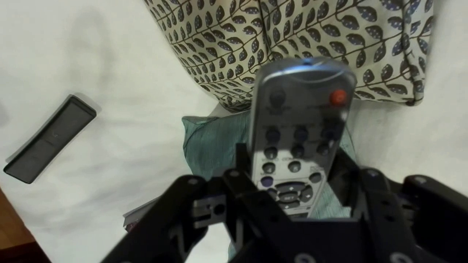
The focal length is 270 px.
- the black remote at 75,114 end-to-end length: 7.8 in.
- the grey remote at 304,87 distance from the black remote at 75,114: 19.4 in.
